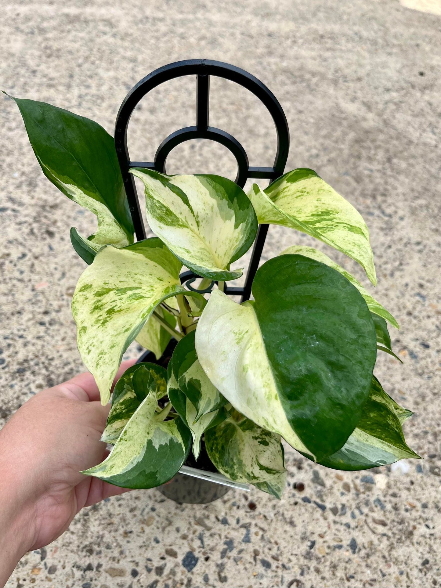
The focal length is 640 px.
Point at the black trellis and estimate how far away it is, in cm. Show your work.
Pixel: (203, 133)
Opposite edges: (178, 61), (248, 297)
Apparent size = √((248 − 178)² + (297 − 61)²) = 246 px
Real size ≈ 16.1 cm
Depth = focal length × real size / apparent size = 640 × 16.1 / 246 = 41.9 cm
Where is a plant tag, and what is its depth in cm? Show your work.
Pixel: (212, 477)
Opposite edges: (180, 468), (248, 488)
Apparent size = √((248 − 180)² + (488 − 468)²) = 71 px
Real size ≈ 5.4 cm
Depth = focal length × real size / apparent size = 640 × 5.4 / 71 = 48.7 cm
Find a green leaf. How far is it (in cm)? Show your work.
Pixel: (293, 353)
Opposite edges: (256, 274), (340, 447)
Apparent size = √((340 − 256)² + (447 − 274)²) = 192 px
Real size ≈ 10.8 cm
Depth = focal length × real size / apparent size = 640 × 10.8 / 192 = 36.0 cm
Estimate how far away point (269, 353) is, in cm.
37.2
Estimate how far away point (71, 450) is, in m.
0.506
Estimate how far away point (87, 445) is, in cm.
51.2
